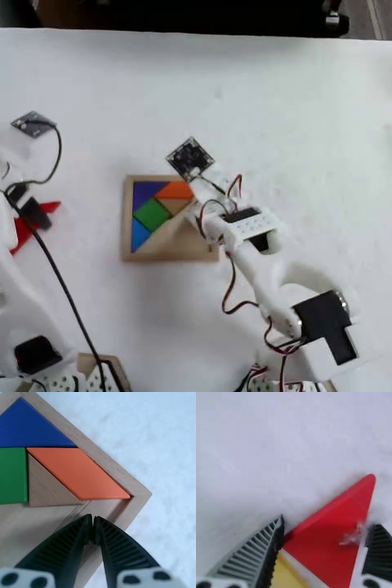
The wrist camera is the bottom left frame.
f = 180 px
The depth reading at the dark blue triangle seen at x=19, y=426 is 0.116 meters.
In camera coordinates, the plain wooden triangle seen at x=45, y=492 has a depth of 0.116 meters.
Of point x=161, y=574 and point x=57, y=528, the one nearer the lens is point x=161, y=574.
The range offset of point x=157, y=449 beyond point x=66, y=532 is 0.033 meters.
